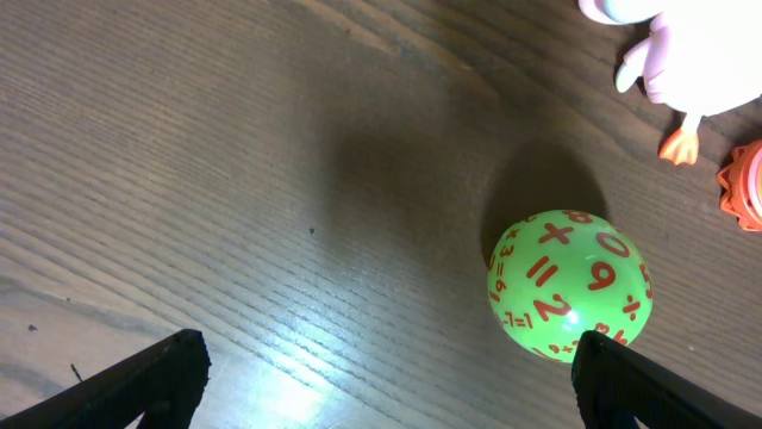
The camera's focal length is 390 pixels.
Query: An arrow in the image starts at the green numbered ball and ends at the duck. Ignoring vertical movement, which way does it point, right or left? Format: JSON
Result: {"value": "right"}
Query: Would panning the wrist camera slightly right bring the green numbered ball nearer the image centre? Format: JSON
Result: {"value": "yes"}
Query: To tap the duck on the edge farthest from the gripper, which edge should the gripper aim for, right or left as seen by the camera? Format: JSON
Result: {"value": "right"}
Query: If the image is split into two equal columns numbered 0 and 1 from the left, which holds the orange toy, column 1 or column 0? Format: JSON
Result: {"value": "column 1"}
